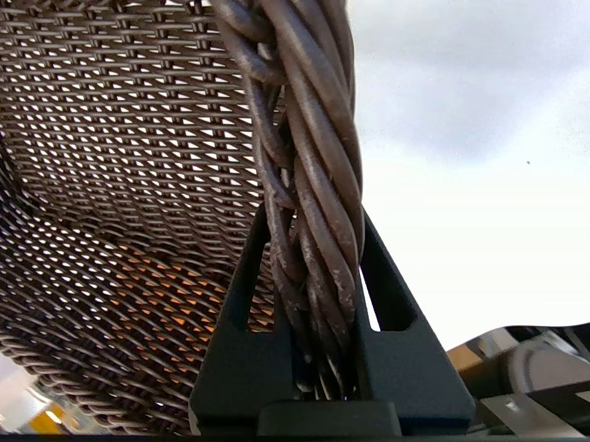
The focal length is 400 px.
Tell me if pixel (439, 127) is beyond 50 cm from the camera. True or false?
false
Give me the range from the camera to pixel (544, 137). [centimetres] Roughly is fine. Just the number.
27
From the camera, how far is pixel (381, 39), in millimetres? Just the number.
288
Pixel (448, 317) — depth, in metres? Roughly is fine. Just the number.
0.37
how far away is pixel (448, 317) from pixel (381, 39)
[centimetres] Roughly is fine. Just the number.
25
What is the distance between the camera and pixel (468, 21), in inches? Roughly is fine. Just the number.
10
